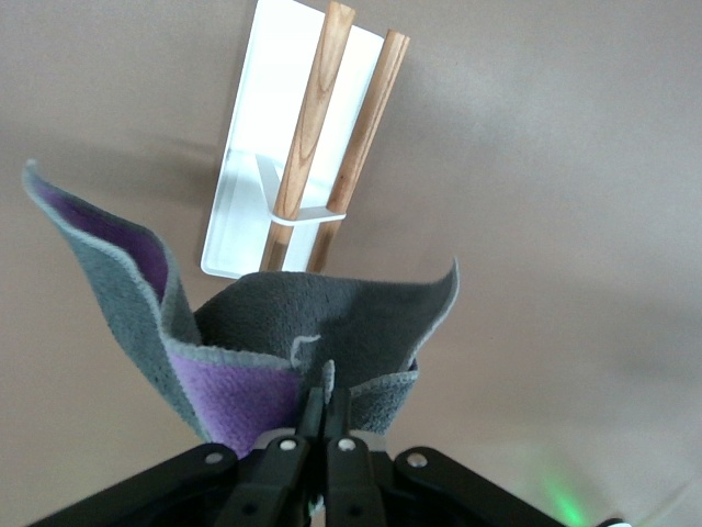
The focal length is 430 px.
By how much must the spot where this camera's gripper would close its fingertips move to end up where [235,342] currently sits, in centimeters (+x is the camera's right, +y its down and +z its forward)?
(-4.8, -2.6, 4.4)

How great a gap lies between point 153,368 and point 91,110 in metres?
0.243

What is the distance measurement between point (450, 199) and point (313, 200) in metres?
0.146

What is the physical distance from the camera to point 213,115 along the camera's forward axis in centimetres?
34.4

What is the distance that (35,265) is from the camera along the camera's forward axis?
36.9 cm

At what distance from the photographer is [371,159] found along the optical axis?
39.7 centimetres

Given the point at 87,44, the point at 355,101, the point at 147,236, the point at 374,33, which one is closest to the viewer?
the point at 147,236

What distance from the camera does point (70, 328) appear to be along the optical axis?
407 millimetres

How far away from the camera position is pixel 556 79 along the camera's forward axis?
400 millimetres

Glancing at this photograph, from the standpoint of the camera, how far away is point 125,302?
0.180 meters

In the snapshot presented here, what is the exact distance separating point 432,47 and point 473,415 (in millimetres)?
505

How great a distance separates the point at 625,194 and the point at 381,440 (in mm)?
498

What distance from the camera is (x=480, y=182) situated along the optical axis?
17.21 inches

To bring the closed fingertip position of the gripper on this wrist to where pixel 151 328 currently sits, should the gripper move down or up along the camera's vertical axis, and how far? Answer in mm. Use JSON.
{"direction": "up", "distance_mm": 37}

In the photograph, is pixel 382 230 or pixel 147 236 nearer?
pixel 147 236

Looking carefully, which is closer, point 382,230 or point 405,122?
point 405,122

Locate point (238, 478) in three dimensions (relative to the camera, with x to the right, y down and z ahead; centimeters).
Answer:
(-3.0, 5.4, 10.9)

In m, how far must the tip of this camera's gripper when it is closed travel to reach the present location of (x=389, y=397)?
0.030

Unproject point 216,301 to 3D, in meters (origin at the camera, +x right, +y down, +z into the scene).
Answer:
(-0.073, 0.017, 0.224)

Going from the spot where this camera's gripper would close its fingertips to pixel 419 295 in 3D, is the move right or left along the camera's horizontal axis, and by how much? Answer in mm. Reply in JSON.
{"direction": "right", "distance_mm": 48}

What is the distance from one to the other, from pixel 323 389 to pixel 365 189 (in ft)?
0.896

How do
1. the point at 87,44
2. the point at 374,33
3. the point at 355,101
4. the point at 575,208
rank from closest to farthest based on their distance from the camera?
1. the point at 87,44
2. the point at 374,33
3. the point at 355,101
4. the point at 575,208

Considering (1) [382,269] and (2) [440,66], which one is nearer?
(2) [440,66]

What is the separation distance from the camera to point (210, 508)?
4.26 inches

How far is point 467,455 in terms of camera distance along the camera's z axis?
68.8cm

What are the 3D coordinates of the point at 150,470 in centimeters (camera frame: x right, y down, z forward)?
(-5.1, 5.1, 10.5)

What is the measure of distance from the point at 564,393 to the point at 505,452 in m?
0.145
